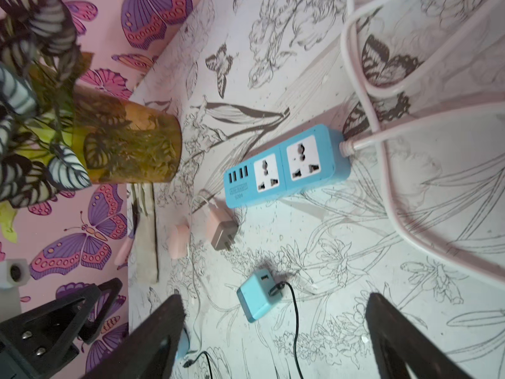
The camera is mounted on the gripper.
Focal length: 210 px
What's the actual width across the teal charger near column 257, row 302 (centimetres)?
4.9 centimetres
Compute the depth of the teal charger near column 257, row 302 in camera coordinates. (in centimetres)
24.8 centimetres
